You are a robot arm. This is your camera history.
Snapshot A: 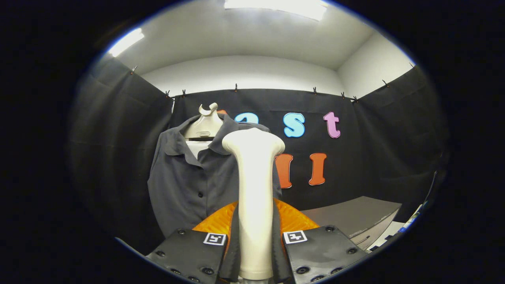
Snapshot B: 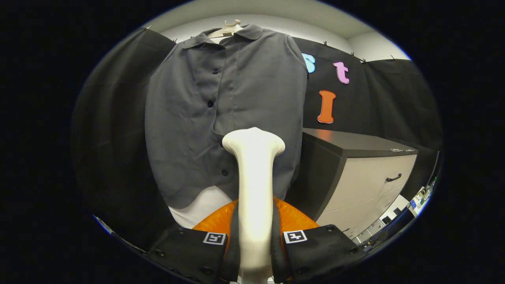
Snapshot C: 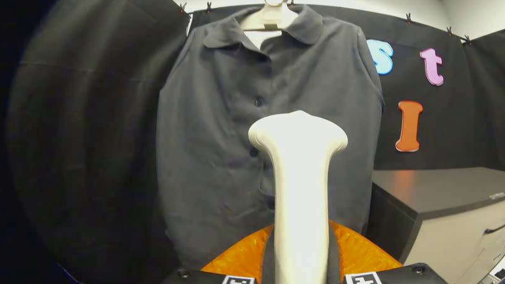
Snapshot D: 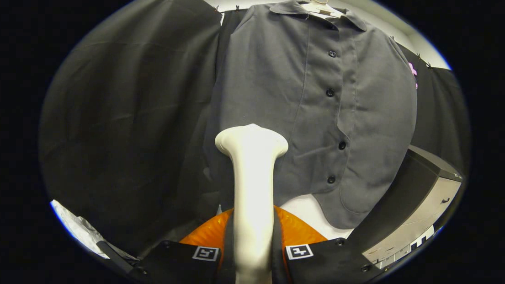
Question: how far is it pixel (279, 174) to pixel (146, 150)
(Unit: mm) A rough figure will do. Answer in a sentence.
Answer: They're about 650 millimeters apart.

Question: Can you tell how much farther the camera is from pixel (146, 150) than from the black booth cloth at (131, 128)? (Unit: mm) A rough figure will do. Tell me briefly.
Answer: Looks like 100 millimeters.

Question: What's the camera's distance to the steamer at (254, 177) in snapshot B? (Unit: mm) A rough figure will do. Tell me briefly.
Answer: 131 millimeters from the camera.

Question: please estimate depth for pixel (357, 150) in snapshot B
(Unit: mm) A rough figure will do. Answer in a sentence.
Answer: That's 177 millimeters.

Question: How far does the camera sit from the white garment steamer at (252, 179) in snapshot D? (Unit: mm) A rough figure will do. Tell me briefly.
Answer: About 132 millimeters.

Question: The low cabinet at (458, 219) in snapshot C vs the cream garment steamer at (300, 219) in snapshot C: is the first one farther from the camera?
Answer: yes

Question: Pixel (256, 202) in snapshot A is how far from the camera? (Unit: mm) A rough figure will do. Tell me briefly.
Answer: Maybe 110 millimeters.

